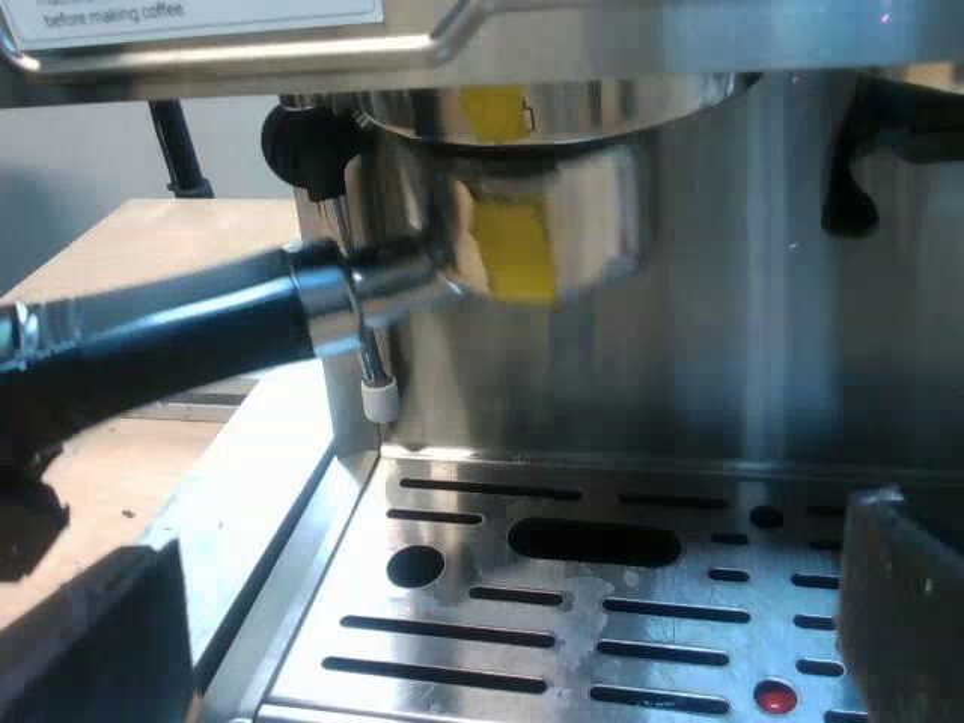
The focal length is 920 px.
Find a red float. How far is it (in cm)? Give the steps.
Location: (776, 696)
Opposite edges: (753, 697), (797, 697)
Span in the image = 797 − 753 = 44 px
True span ≈ 1.1 cm
Distance = focal length × true span / span in the image = 920 × 1.1 / 44 = 23.0 cm
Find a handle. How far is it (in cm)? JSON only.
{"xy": [181, 338], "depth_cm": 19.4}
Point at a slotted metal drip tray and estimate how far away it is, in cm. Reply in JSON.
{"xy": [497, 601], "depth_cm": 28.1}
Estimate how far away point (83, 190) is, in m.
1.247
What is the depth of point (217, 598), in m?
0.303
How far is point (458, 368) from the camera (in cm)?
32.5
